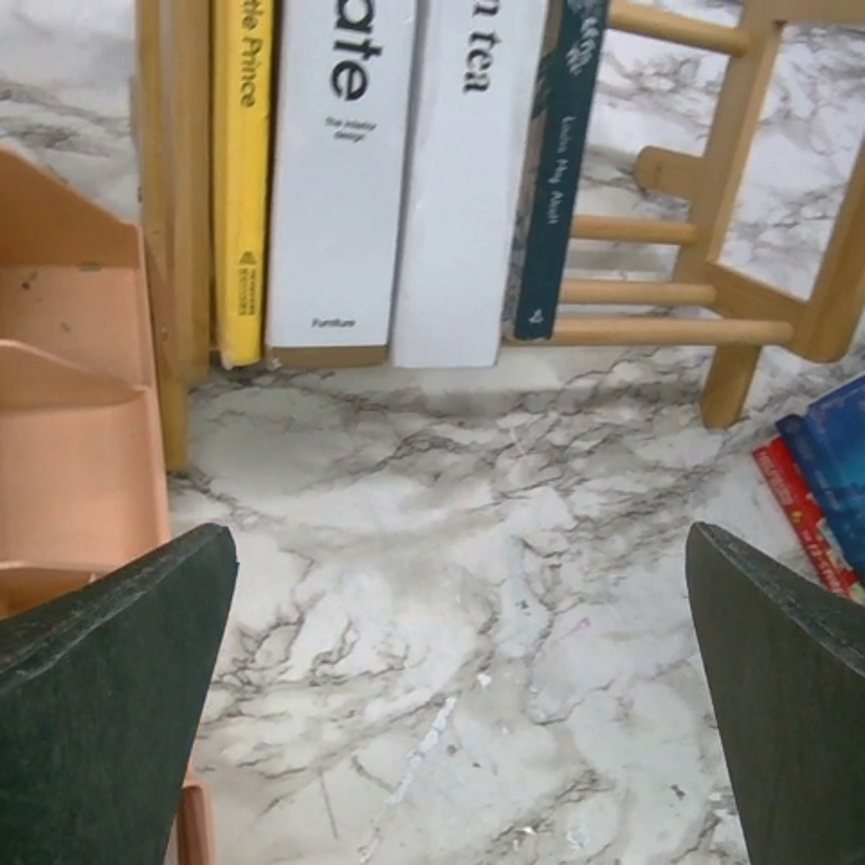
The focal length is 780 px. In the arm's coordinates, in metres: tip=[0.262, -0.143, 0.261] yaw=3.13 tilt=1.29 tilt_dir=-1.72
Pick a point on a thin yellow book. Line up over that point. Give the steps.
Thin yellow book: at (231, 112)
Going straight down, the gripper lands at: (246, 671)
Gap right in the picture ≈ -0.050 m
Gap up in the picture ≈ 0.140 m
Picture right, in the arm's axes = (cos(yaw), sin(yaw)) = (cos(3.13), sin(3.13)) = (-1.000, 0.012)
Picture up, in the arm's axes = (-sin(yaw), cos(yaw)) = (-0.012, -1.000)
Move = gap right * picture right + gap up * picture up = -0.050 * (-1.000, 0.012) + 0.140 * (-0.012, -1.000) = (0.048, -0.141) m
Goal = tip + move = (0.262, -0.143) + (0.048, -0.141) = (0.310, -0.284) m
Distance to move = sqrt(0.048^2 + (-0.141)^2) = 0.149 m
Lined up already (within 0.02 m)? 0.149 >= 0.02, so no
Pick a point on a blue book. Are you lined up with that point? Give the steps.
Blue book: at (548, 125)
Going straight down, the gripper lands at: (246, 671)
Gap right in the picture ≈ 0.064 m
Gap up in the picture ≈ 0.188 m
Picture right, in the arm's axes = (cos(yaw), sin(yaw)) = (cos(3.13), sin(3.13)) = (-1.000, 0.012)
Picture up, in the arm's axes = (-sin(yaw), cos(yaw)) = (-0.012, -1.000)
Move = gap right * picture right + gap up * picture up = 0.064 * (-1.000, 0.012) + 0.188 * (-0.012, -1.000) = (-0.066, -0.187) m
Goal = tip + move = (0.262, -0.143) + (-0.066, -0.187) = (0.196, -0.330) m
Distance to move = sqrt((-0.066)^2 + (-0.187)^2) = 0.198 m
Lined up (within 0.02 m)? 0.198 >= 0.02, so no
